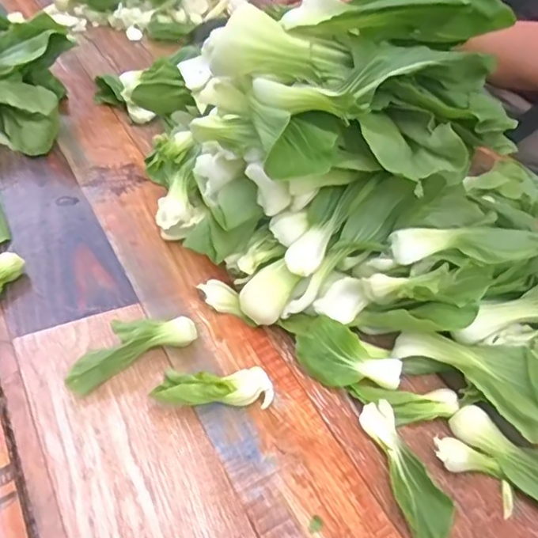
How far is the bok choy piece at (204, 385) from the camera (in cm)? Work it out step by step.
Edges: (154, 389), (274, 394)
Actual span ≈ 8.1 cm
Span in the image = √((274 − 154)² + (394 − 389)²) = 120 px
Focal length ≈ 570 px
Depth = focal length × actual span / span in the image = 570 × 8.1 / 120 = 38.5 cm
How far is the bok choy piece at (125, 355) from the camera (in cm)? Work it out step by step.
Edges: (65, 380), (191, 319)
Actual span ≈ 9.8 cm
Span in the image = √((191 − 65)² + (380 − 319)²) = 140 px
Depth = focal length × actual span / span in the image = 570 × 9.8 / 140 = 39.9 cm
